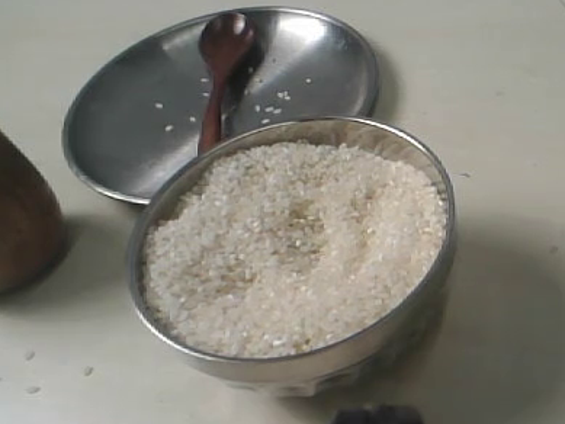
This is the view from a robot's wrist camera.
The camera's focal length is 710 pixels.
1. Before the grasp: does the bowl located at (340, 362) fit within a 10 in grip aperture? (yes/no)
yes
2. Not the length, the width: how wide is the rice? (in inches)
4.9 in
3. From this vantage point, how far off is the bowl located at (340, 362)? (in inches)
10.1 in
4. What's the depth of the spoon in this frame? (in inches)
19.6 in
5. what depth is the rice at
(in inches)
12.4 in
